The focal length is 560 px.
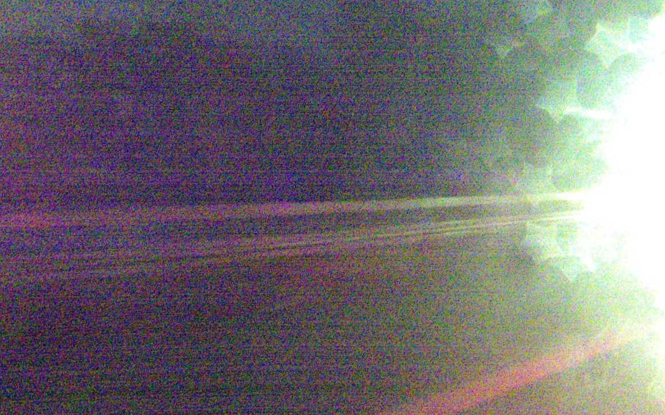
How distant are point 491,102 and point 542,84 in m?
15.3

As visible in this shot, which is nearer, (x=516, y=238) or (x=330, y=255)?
(x=330, y=255)

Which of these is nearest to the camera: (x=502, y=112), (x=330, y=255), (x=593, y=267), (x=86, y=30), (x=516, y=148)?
(x=330, y=255)

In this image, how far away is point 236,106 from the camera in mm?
14046

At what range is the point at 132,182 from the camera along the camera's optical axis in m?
14.2

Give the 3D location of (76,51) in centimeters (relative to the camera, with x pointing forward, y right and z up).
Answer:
(1456, -658, 389)

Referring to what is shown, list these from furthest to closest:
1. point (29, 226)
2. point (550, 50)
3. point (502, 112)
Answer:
point (550, 50), point (502, 112), point (29, 226)

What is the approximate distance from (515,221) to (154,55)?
38.6ft

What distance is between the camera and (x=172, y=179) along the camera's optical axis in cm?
1377

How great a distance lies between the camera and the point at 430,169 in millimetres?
20585

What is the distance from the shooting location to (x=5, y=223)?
5929 mm

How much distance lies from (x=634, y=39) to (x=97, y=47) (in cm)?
2686

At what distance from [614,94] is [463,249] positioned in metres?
22.9

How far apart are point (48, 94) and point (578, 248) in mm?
65847

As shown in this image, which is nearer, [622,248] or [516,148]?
[622,248]

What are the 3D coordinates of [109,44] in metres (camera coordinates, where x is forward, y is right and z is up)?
(14.88, -5.89, 4.16)

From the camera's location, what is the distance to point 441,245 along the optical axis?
33.3 ft

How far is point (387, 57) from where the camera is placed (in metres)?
62.9

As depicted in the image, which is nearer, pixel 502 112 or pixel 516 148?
pixel 516 148

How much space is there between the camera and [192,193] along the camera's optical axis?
15429 millimetres

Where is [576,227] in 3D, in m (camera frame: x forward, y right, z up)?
(13.45, 5.91, -0.47)

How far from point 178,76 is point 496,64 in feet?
163

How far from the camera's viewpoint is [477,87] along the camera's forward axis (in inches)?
2412
